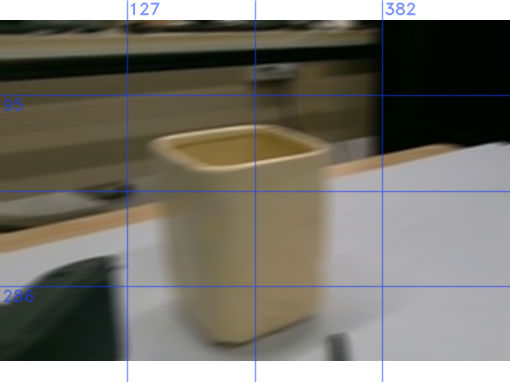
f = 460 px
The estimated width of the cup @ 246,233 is 10 cm.
